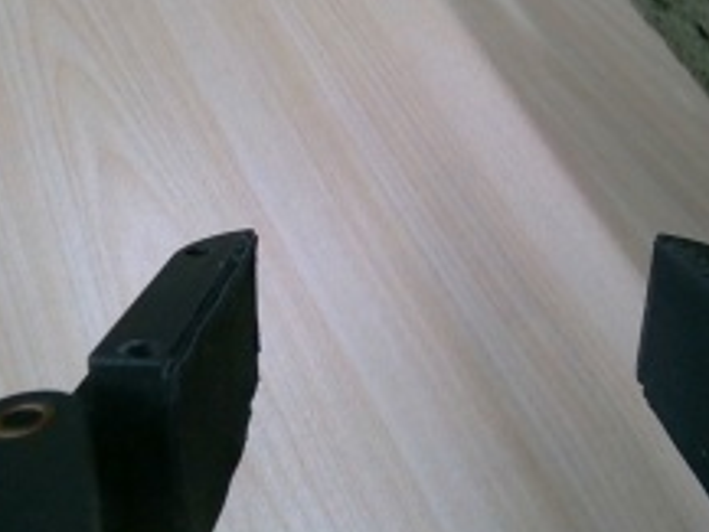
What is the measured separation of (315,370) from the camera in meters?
0.190

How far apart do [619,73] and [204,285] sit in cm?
14.9

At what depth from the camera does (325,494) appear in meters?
0.181

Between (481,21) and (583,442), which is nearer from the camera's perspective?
(583,442)

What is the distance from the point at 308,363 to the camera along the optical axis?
0.628 feet

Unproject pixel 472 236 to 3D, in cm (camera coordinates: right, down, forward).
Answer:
(3.1, -0.8, 18.8)

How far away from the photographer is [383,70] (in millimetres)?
208

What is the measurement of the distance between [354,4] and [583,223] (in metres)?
0.099

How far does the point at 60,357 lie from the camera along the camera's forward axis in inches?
8.34

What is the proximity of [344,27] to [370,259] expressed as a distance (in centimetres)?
7.5

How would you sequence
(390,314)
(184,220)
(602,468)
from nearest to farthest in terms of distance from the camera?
(602,468)
(390,314)
(184,220)

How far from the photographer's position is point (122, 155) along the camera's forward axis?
0.225 m

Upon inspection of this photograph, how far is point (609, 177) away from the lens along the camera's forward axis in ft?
0.599

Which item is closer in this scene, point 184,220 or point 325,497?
point 325,497

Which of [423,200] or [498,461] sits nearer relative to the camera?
[498,461]

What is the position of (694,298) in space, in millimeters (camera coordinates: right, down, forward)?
(42, 4, 86)

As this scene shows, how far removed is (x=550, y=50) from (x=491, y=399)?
3.87 inches

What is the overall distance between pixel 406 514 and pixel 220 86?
13.7 cm

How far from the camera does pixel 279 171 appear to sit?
0.209 meters

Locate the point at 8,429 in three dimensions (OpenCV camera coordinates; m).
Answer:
(-0.033, 0.015, 0.069)

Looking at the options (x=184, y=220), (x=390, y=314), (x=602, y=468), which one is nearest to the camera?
(x=602, y=468)

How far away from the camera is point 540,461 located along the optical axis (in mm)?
170

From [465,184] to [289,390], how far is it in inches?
2.87
